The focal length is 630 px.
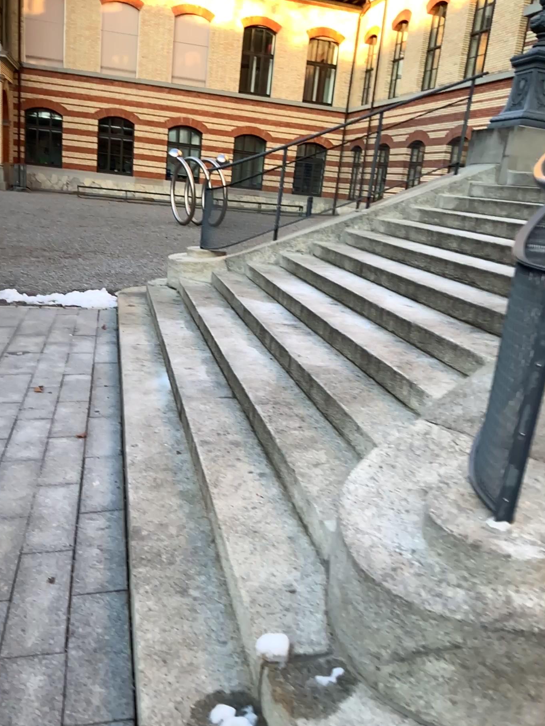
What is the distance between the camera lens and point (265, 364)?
3938 mm

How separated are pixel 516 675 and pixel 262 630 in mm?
760

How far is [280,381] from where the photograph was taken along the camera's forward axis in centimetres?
363

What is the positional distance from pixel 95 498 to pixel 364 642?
1756mm

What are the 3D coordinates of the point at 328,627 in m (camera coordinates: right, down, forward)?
(0.17, 0.79, 1.88)

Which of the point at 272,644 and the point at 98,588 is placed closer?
the point at 272,644

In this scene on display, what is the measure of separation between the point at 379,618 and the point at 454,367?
5.63ft

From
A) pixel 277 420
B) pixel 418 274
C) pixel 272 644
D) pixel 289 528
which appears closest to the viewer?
pixel 272 644

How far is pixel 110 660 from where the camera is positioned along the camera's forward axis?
2.07 meters

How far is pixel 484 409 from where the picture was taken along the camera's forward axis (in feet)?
6.12

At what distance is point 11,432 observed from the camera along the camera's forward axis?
3695mm

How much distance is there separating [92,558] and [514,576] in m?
1.69

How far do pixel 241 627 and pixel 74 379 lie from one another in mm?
3015

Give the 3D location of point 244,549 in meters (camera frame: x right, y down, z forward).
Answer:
(-0.10, 0.67, 2.26)

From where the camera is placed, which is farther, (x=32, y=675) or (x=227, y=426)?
(x=227, y=426)

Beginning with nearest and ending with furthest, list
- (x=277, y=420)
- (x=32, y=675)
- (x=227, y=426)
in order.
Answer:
(x=32, y=675) → (x=277, y=420) → (x=227, y=426)

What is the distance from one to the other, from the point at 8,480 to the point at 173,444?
841mm

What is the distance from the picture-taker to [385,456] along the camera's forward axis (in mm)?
2263

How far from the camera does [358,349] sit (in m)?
3.64

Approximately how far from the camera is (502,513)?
1749 mm

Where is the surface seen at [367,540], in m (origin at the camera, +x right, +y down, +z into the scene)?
(0.27, 0.50, 1.78)

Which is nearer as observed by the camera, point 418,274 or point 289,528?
point 289,528

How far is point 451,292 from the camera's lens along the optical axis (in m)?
3.89
